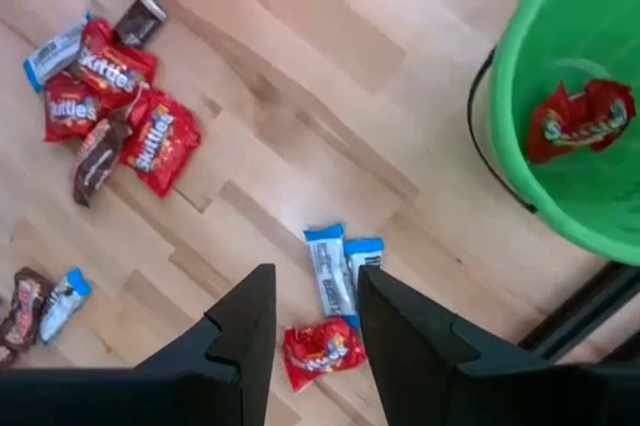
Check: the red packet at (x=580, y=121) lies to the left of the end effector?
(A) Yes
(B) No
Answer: B
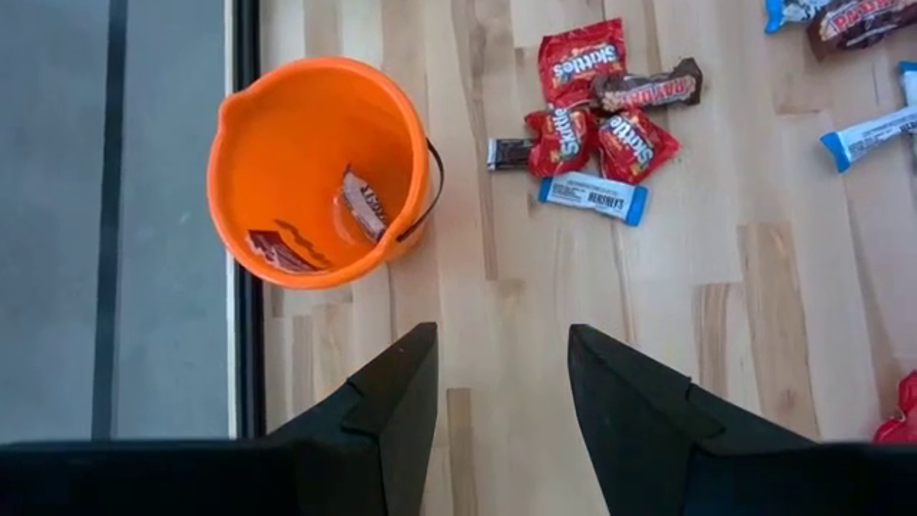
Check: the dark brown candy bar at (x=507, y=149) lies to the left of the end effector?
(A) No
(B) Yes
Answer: A
